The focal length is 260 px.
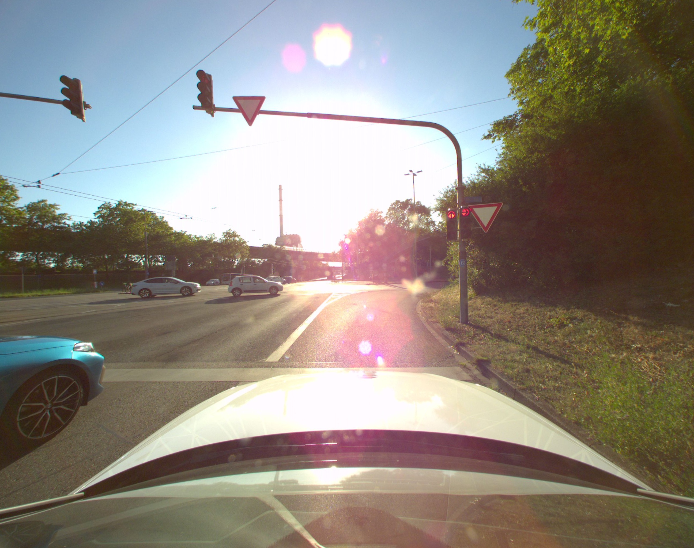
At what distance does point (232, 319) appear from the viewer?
9.10 metres

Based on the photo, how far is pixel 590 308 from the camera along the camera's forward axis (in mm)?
5526

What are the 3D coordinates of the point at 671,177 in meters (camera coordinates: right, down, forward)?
(7.22, -2.11, 5.87)

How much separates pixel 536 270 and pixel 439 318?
3184mm

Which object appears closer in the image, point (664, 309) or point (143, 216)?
point (664, 309)

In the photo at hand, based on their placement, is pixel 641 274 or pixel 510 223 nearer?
pixel 641 274

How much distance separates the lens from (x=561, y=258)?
21.7 ft

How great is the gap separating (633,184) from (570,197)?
1.22 m

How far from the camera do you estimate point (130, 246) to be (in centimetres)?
5375

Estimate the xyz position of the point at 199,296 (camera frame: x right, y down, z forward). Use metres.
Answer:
(-12.31, 1.91, 21.02)

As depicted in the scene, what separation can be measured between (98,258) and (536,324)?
240 feet

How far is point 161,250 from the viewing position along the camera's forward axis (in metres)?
56.3

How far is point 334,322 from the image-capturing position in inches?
320

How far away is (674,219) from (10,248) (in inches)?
3177

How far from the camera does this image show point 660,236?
19.8 feet

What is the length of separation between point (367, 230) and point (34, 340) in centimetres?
7714

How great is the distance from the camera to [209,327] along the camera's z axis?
7.81 m

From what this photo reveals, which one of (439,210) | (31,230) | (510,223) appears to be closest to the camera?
(510,223)

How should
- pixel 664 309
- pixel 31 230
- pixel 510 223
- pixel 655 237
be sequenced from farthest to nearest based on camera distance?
pixel 31 230 → pixel 510 223 → pixel 655 237 → pixel 664 309

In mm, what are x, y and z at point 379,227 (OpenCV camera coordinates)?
(8066, -13046, 75897)

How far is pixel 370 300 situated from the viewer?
47.0 ft

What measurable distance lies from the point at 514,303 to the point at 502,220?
8.93ft

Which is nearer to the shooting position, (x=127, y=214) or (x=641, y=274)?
(x=641, y=274)
